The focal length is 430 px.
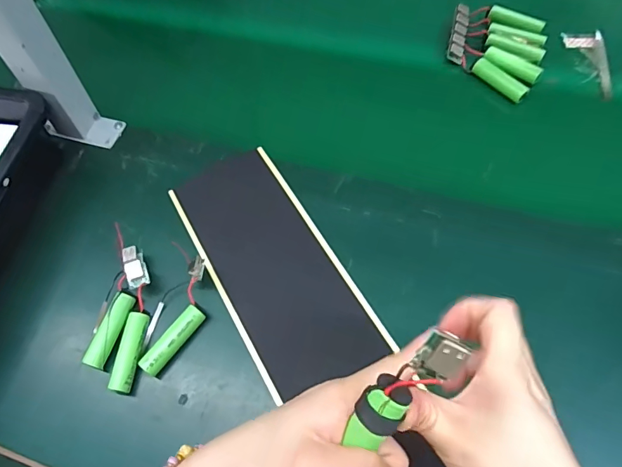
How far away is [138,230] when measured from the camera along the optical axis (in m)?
0.419

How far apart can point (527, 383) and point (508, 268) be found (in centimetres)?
20.3

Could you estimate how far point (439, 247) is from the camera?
0.411m

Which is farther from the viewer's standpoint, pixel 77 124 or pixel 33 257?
pixel 77 124

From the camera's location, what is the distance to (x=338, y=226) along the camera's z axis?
418mm

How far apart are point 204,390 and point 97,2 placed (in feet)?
2.122

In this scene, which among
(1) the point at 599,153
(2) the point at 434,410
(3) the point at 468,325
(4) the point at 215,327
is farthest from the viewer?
(1) the point at 599,153

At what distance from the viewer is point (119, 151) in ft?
1.506

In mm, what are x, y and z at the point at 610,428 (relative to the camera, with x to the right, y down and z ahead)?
(230, 151, 356)

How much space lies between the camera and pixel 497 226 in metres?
0.430

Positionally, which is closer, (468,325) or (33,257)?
(468,325)

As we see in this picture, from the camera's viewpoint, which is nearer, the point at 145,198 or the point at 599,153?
the point at 145,198

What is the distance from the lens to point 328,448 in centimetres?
19.6

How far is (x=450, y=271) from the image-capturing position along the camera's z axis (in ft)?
1.321

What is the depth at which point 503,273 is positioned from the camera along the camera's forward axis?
40.8 cm

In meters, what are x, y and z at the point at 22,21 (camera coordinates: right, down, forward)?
(-0.243, -0.178, 0.338)

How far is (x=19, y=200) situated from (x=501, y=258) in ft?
1.489

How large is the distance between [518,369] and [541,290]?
0.201 meters

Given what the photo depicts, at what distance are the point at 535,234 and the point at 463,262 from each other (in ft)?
0.262

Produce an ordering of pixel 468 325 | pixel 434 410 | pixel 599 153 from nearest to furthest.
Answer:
pixel 434 410, pixel 468 325, pixel 599 153

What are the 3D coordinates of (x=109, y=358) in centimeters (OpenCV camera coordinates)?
(-17.3, 10.7, 35.1)

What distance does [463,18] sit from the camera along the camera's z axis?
54.3cm

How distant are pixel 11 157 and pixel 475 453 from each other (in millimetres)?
423
